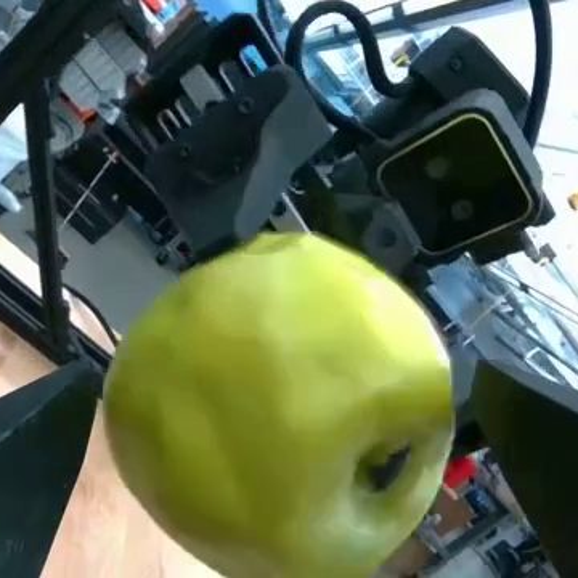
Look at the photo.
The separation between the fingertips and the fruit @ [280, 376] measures 2.2 cm.
